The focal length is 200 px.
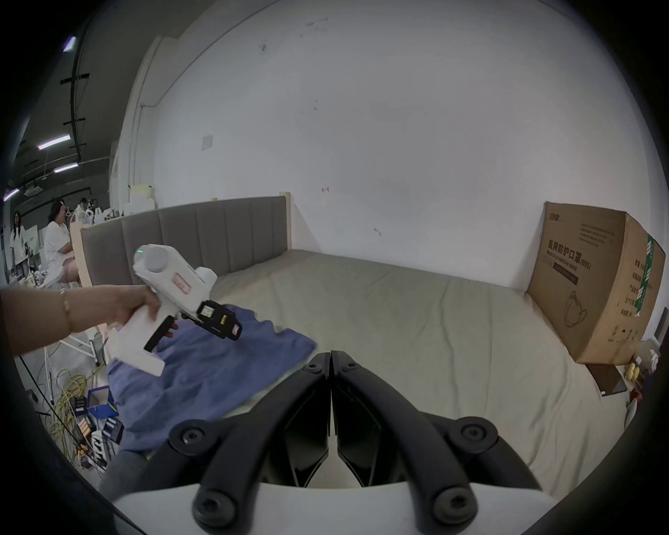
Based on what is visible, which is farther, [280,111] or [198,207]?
[280,111]

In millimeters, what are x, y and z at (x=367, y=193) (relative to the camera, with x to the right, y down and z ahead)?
(176, -402, 1014)

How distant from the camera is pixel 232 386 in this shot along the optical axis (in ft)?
1.04

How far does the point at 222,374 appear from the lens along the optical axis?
0.34m

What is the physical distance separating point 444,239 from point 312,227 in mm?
776

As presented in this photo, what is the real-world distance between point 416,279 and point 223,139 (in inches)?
75.18

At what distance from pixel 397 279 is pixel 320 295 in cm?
38.4

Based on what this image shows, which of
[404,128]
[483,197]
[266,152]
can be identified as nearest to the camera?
[483,197]

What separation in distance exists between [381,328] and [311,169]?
39.74 inches

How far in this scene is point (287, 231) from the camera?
3.855 feet

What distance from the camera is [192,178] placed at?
1649 mm

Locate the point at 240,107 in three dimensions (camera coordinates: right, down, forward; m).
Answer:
(-0.805, -1.373, 1.201)

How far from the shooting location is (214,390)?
296mm

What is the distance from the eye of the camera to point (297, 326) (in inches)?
20.85

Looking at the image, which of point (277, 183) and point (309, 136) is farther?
point (277, 183)

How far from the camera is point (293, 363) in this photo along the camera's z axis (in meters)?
0.40

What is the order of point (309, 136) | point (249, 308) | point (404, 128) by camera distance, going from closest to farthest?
1. point (249, 308)
2. point (404, 128)
3. point (309, 136)

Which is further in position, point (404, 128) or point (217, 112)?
point (217, 112)

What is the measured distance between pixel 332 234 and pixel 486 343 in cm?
96.8

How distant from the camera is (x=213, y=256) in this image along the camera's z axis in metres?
0.77

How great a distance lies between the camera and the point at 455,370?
1.200 feet

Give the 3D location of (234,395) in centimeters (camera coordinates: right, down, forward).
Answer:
(-19.1, 24.3, 29.7)

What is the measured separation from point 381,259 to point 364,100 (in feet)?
3.02
